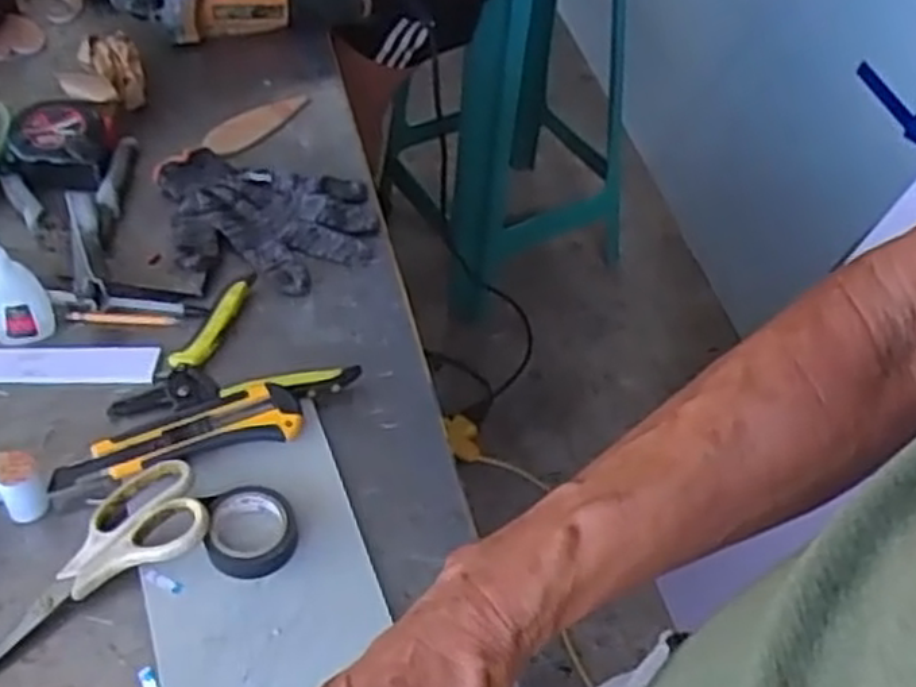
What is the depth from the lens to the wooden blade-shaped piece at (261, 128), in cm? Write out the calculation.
Edge pixels: (207, 149), (309, 98)
Real size across the line of sight ≈ 10.6 cm
Size in pixels = sqrt((309 - 207)^2 + (149 - 98)^2) = 114 px
Focal length ≈ 970 px
Depth = focal length * real size / size in pixels = 970 * 10.6 / 114 = 90.2 cm
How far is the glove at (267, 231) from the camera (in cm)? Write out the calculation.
Edge pixels: (157, 183), (378, 229)
Real size across the line of sight ≈ 18.8 cm
Size in pixels = sqrt((378 - 157)^2 + (229 - 183)^2) = 226 px
Depth = focal length * real size / size in pixels = 970 * 18.8 / 226 = 80.7 cm
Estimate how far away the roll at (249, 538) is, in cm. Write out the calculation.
Edge pixels: (203, 541), (298, 541)
Real size across the line of sight ≈ 6.0 cm
Size in pixels = 298 - 203 = 95 px
Depth = focal length * real size / size in pixels = 970 * 6.0 / 95 = 61.3 cm
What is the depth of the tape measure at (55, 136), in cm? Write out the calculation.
Edge pixels: (9, 132), (114, 132)
Real size across the line of sight ≈ 9.2 cm
Size in pixels = 114 - 9 = 105 px
Depth = focal length * real size / size in pixels = 970 * 9.2 / 105 = 85.0 cm
